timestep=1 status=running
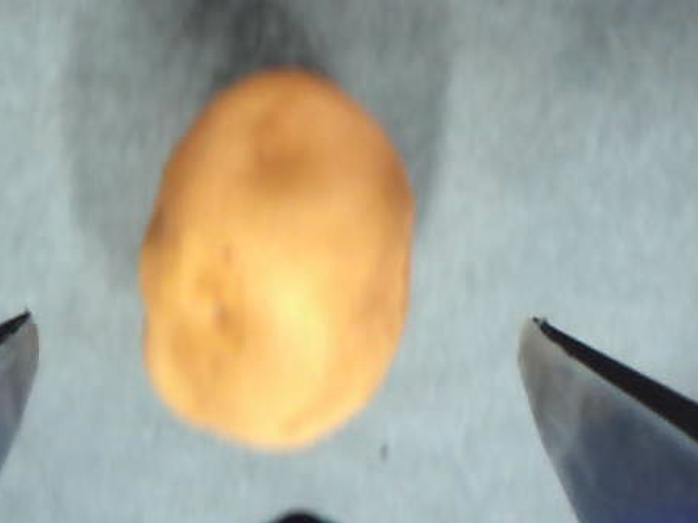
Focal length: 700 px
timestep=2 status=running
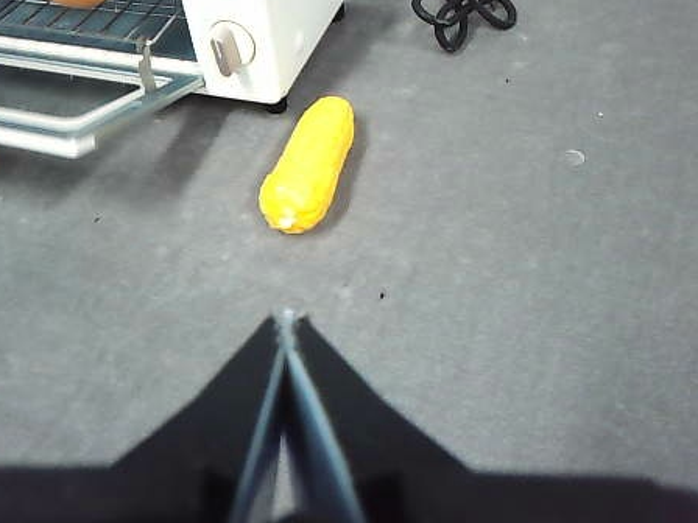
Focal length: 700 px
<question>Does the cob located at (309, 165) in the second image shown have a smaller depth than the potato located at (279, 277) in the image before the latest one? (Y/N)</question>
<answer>N</answer>
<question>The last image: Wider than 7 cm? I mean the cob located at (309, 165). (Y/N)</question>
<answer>N</answer>
